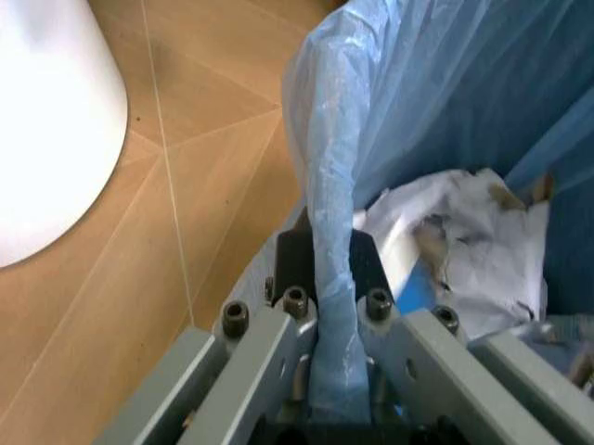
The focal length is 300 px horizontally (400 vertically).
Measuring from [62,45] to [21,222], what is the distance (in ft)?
0.564

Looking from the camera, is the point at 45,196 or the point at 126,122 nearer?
the point at 45,196

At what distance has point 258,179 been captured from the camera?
0.470 m

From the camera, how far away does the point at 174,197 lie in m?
0.455

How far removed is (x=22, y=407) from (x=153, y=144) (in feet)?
1.010

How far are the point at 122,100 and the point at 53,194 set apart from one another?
0.156 metres

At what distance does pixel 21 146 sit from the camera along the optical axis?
1.058ft

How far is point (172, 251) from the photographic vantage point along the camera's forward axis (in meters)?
0.429

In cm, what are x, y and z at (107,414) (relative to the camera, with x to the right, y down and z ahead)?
(-23.0, 17.6, 36.5)

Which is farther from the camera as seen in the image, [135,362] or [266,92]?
[266,92]

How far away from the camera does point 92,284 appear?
41.1 cm

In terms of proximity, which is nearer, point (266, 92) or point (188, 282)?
point (188, 282)

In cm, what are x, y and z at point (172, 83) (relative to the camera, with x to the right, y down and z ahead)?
(-21.2, -18.3, 51.9)

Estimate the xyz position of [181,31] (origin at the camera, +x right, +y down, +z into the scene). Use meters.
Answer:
(-0.211, -0.269, 0.556)

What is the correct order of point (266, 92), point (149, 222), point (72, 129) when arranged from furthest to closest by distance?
point (266, 92)
point (149, 222)
point (72, 129)

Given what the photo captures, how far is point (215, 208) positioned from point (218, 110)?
137 millimetres

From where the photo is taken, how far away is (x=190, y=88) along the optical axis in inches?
20.38

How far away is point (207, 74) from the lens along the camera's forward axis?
528 mm

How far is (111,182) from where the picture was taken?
458 millimetres

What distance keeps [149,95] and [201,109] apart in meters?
0.093

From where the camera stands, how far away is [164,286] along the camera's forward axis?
0.414 m

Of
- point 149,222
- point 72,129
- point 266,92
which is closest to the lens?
point 72,129

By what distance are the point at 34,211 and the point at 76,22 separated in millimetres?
183
